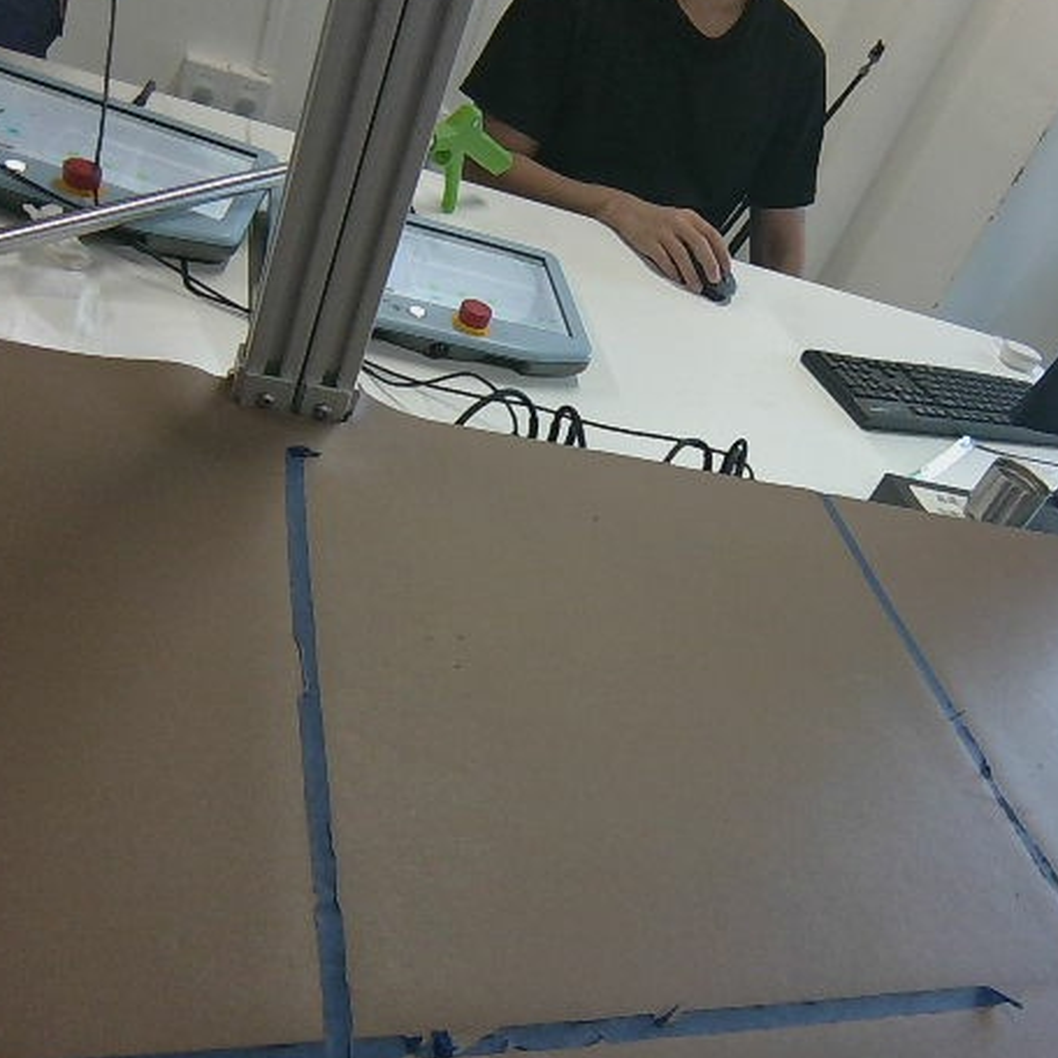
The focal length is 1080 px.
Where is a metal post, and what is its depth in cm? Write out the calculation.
Location: (393, 29)
Edge pixels: (292, 164), (408, 197)
Size in pixels = √((408 − 292)² + (197 − 164)²) = 121 px
Real size ≈ 5.8 cm
Depth = focal length × real size ÷ size in pixels = 1080 × 5.8 ÷ 121 = 51.8 cm
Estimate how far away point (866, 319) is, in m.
1.52
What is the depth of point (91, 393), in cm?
57.7
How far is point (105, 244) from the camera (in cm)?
87.3
